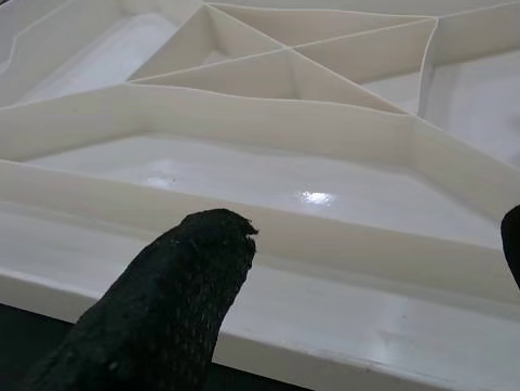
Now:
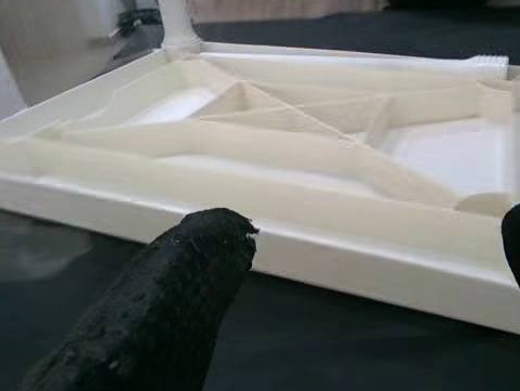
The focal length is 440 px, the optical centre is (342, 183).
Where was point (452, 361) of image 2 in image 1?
out of view
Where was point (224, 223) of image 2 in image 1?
on the gripper
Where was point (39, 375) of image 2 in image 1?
on the gripper
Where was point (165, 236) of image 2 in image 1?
on the gripper
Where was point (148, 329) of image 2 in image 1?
on the gripper
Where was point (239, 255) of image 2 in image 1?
on the gripper
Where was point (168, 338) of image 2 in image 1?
on the gripper
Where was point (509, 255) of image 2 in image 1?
on the gripper
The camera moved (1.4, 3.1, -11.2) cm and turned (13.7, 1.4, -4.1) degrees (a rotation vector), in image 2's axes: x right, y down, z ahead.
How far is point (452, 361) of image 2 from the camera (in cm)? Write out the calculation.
Match in image 1: out of view, so can't triangulate
Depth: about 21.5 cm
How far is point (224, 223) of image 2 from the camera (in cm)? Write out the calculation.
Match in image 1: it moves with the camera, so can't triangulate
Depth: about 9.4 cm
